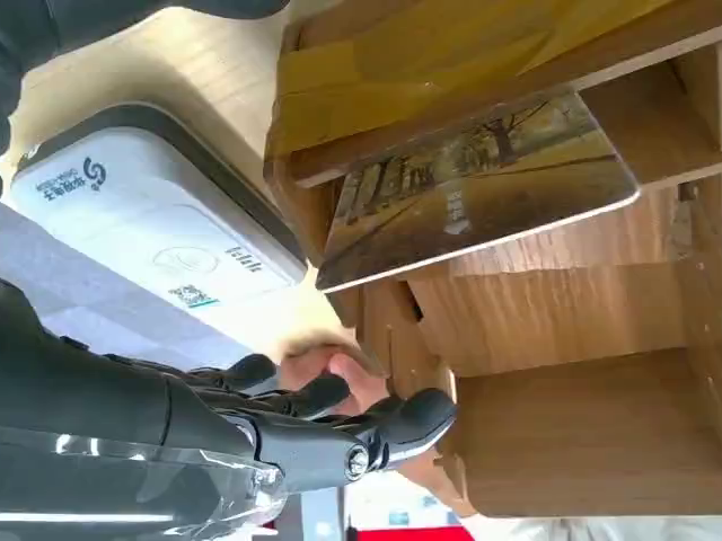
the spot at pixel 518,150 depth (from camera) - 9.6 cm.
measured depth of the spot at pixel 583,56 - 10.4 cm.
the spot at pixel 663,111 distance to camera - 11.9 cm.
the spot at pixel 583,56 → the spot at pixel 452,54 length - 3.1 cm.
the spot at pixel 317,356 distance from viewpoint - 40.4 cm.
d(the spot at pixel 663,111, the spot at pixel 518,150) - 4.9 cm.
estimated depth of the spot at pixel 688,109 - 11.7 cm.
